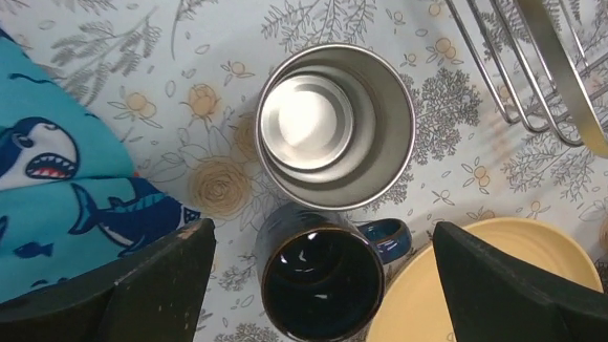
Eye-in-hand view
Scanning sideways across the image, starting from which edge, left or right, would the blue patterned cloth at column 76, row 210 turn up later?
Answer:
right
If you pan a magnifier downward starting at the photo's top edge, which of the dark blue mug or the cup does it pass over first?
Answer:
the cup
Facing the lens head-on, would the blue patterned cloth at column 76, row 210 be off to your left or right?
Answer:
right
